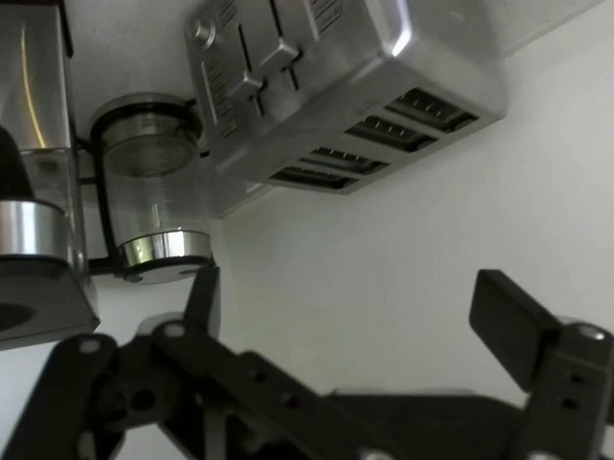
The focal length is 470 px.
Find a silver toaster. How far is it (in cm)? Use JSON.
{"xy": [338, 96], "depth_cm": 43.4}
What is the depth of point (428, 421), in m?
0.09
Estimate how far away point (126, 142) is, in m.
0.70
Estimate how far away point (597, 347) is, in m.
0.11
